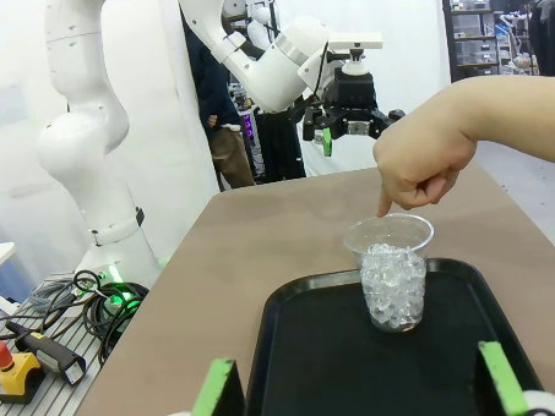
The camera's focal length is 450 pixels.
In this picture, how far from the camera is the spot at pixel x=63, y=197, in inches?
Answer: approximately 82.0 in
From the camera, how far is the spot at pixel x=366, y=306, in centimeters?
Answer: approximately 48.2 cm
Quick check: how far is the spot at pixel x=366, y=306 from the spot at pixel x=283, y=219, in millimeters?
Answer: approximately 325 mm
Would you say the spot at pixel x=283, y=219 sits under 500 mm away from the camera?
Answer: no
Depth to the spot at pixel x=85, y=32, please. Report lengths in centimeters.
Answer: approximately 71.1 cm
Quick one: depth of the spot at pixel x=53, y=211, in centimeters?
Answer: approximately 211.8 cm
